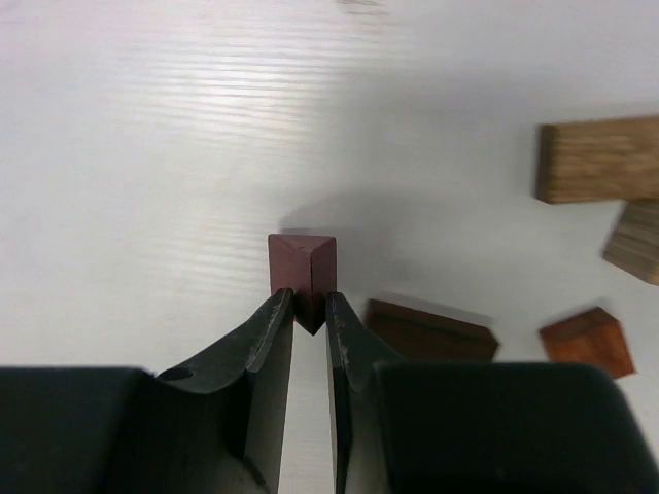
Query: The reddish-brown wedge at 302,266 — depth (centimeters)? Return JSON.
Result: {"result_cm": 14.9}
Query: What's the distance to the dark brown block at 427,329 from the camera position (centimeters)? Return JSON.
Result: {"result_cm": 17.6}
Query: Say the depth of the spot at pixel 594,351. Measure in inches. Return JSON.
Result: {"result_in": 7.0}
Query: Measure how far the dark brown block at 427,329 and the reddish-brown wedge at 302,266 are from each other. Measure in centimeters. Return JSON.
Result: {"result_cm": 6.6}
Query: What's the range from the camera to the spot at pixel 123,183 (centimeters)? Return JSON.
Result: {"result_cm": 17.6}
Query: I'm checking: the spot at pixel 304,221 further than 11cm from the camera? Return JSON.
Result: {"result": true}
